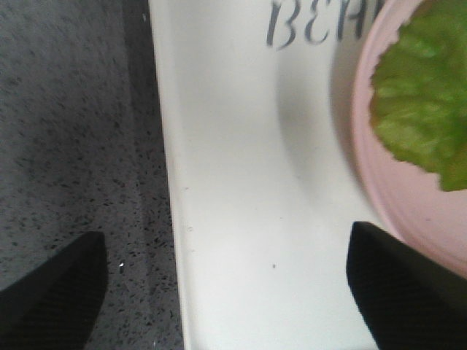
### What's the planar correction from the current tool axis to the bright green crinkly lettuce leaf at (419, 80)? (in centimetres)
Move 10.3 cm to the right and 4.1 cm up.

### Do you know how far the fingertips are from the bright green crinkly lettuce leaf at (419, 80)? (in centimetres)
The gap is 14.3 cm.

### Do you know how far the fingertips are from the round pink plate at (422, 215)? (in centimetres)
The gap is 12.9 cm.

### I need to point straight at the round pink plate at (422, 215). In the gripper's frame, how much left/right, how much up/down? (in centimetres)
The in-plane displacement from the gripper axis to the round pink plate at (422, 215) amounts to 10.7 cm to the right and 2.8 cm down.

